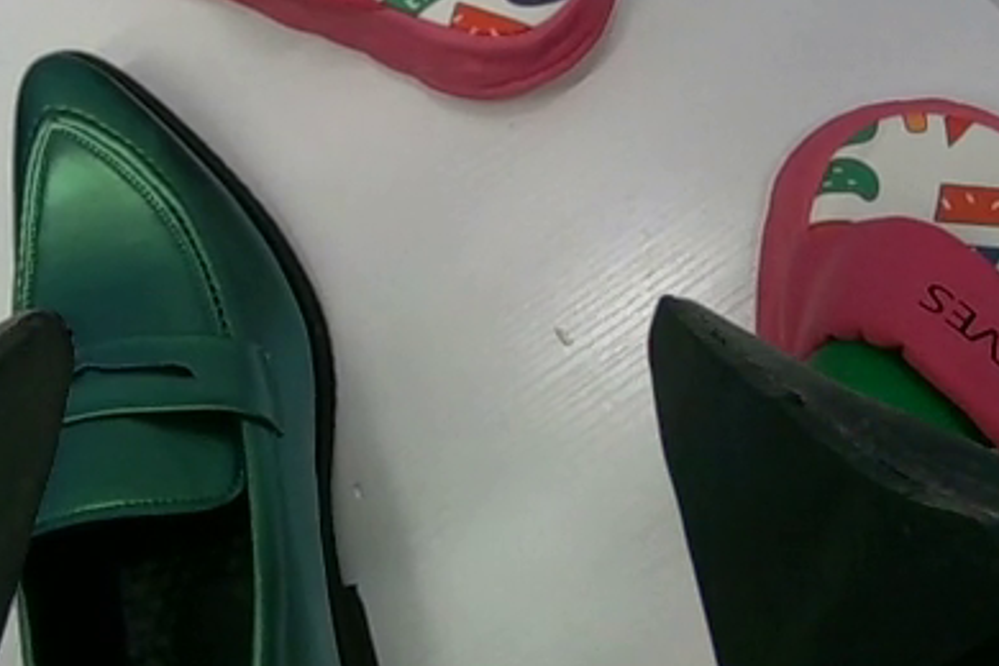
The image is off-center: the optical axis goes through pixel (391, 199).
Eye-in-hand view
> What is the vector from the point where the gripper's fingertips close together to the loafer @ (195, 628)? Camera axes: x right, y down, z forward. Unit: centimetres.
[-5.7, 11.8, 17.2]
